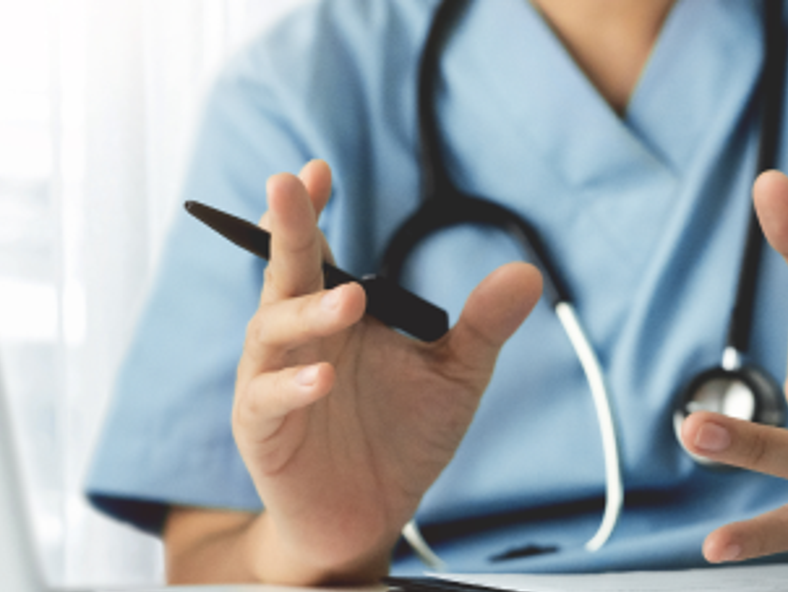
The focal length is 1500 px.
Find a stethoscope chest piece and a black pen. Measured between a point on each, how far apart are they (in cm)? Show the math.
Stethoscope chest piece: pixel (731, 400), depth ≈ 68.2 cm
Black pen: pixel (377, 288), depth ≈ 59.3 cm
Difference in the image plane ≈ 16.2 cm
Depth difference = 68.2 − 59.3 = 8.9 cm
Straight-line distance = √(difference in the image plane² + depth difference²) = √(16.2² + 8.9²) = 18.5 cm
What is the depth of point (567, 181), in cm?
77.5
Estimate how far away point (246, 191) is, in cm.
80.4
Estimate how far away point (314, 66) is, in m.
0.801
